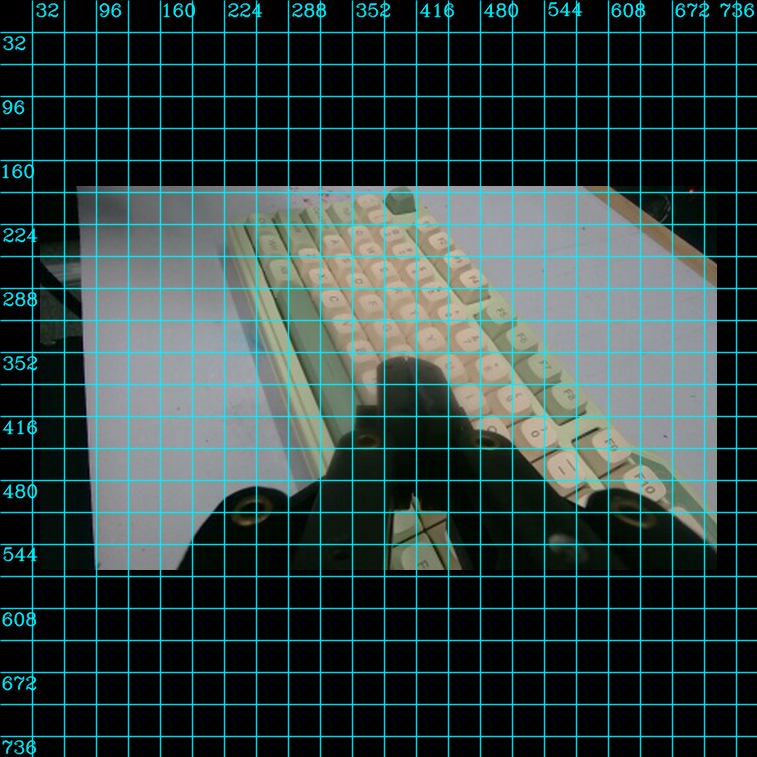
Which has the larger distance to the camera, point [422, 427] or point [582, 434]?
Point [582, 434]
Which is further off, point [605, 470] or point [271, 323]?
Point [271, 323]
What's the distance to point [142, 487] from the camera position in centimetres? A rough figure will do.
15 centimetres
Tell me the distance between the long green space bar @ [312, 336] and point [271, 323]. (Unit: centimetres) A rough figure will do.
3 centimetres
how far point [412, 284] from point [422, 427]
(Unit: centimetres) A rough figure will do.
14 centimetres
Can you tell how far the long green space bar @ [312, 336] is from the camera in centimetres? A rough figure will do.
18 centimetres
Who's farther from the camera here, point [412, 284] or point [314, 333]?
Point [412, 284]
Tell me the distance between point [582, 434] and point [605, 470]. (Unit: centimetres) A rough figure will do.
2 centimetres
